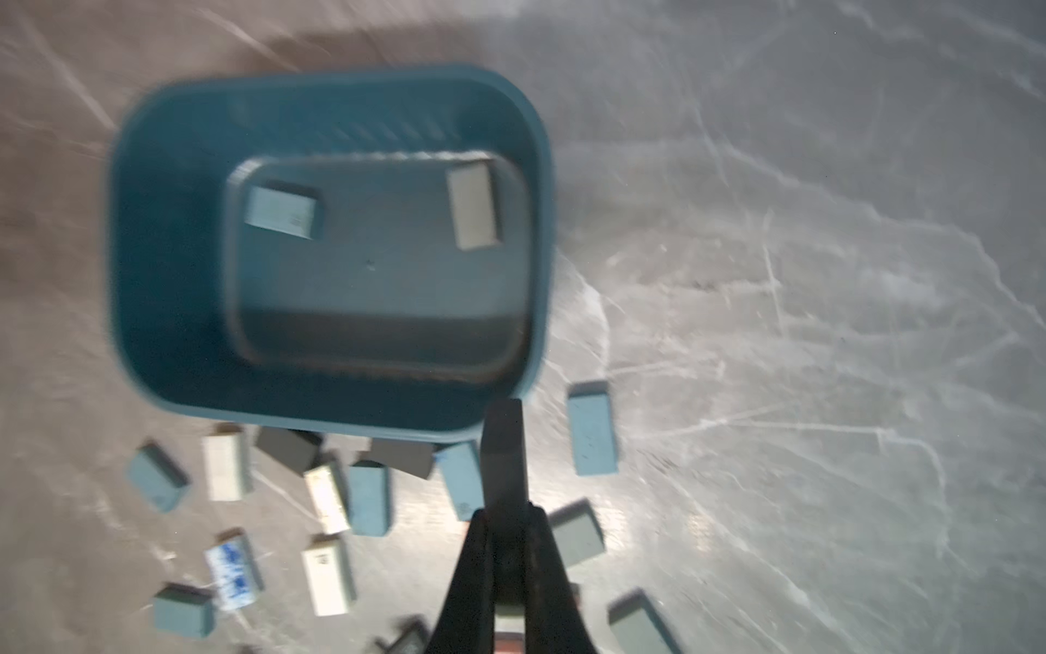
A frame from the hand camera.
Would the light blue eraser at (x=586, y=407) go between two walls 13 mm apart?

no

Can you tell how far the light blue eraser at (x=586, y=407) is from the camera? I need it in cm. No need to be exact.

22

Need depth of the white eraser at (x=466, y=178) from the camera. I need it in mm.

221

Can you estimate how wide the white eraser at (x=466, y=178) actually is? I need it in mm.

26

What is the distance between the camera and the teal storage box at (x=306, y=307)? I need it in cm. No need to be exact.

25

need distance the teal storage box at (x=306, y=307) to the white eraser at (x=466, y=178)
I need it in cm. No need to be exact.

14

